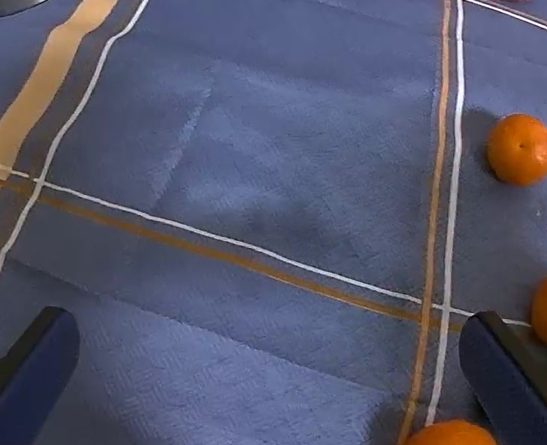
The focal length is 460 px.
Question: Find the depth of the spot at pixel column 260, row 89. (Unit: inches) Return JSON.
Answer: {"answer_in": 9.2}

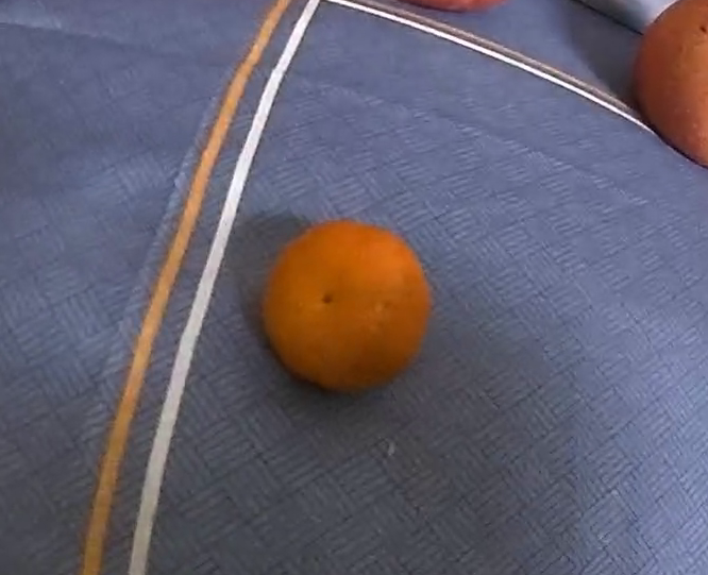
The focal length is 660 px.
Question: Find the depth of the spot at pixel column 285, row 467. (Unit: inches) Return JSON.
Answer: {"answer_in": 5.4}

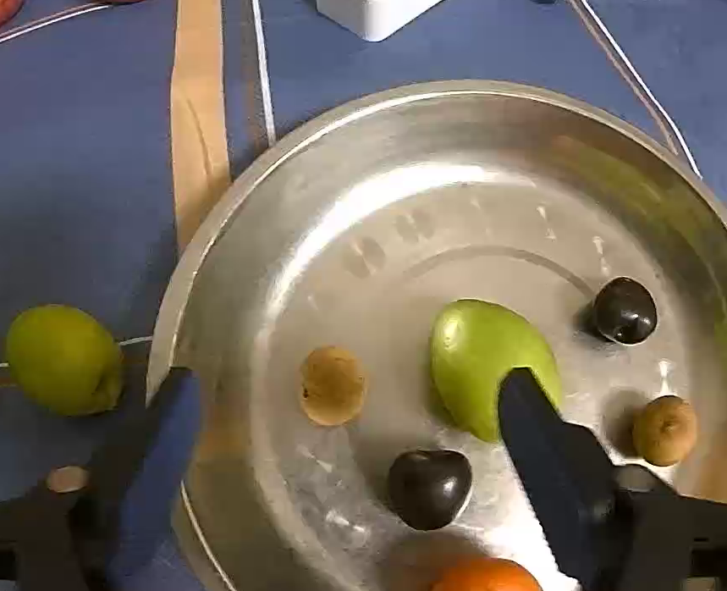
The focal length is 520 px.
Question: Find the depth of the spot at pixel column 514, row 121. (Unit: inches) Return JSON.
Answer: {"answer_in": 7.8}

